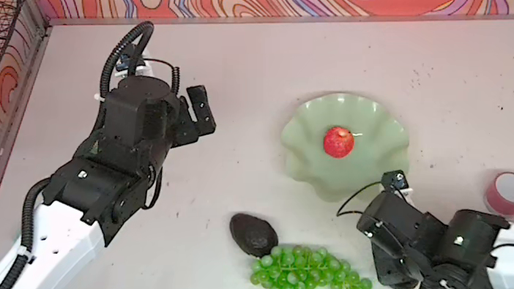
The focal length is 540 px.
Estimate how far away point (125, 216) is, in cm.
54.7
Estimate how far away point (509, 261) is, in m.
0.538
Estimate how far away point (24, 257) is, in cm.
46.5
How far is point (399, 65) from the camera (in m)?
1.167
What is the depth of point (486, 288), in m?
0.566
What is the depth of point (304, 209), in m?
0.915
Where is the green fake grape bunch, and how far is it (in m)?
(290, 271), 0.837 m
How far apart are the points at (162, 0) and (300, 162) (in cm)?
52.0
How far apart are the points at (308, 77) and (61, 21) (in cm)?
60.2
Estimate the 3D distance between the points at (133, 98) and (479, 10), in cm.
98.1
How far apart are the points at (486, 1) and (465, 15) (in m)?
0.057
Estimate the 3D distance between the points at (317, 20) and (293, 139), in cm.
39.0
